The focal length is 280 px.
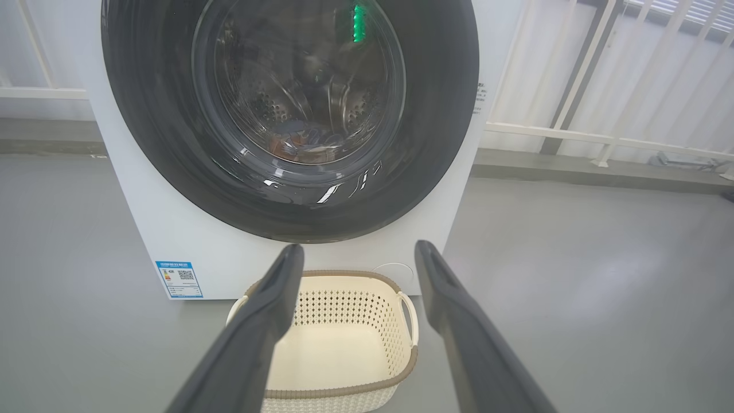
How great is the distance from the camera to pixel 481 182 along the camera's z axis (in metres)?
1.350

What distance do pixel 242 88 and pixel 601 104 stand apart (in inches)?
69.93

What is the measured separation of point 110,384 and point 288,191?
45.3cm

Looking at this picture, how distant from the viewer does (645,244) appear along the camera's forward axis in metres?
0.994

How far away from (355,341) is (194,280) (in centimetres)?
34.8

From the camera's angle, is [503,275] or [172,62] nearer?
[172,62]

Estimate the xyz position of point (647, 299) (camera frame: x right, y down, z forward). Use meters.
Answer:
(0.788, 0.271, 0.748)

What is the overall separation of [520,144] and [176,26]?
171.9cm

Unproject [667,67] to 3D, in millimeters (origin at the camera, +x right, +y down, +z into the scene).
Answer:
(1539, -700, 1327)

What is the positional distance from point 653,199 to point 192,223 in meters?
1.974

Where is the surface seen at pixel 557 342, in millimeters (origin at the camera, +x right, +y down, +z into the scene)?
(421, 310, 604)

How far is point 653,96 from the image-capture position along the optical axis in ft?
4.641

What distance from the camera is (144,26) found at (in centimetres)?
29.9

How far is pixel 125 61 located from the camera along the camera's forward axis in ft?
0.987

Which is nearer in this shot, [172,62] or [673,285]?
[172,62]

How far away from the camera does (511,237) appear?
953 millimetres

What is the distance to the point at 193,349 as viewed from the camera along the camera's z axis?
0.519 metres

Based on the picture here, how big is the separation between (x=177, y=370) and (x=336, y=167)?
45.9cm

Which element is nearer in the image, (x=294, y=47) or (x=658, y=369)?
(x=294, y=47)

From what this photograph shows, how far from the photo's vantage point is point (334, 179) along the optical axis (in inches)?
18.82

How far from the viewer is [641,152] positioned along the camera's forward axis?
64.21 inches

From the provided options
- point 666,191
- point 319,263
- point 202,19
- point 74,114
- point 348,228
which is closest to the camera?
point 202,19

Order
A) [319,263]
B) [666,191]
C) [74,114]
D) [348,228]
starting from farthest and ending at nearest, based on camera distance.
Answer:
[666,191] > [74,114] > [319,263] > [348,228]
